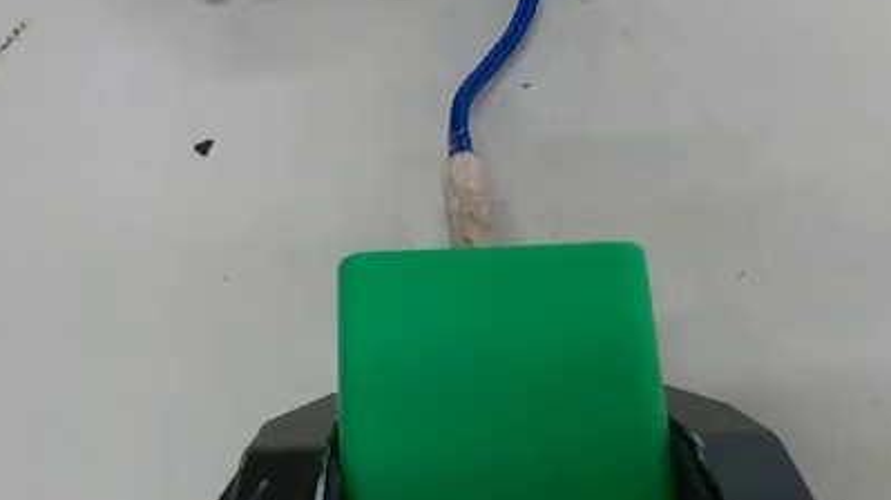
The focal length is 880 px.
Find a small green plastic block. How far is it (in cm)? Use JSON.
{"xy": [503, 434], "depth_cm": 7.5}
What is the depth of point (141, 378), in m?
0.103
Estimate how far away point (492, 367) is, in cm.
7.6
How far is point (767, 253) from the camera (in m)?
0.105
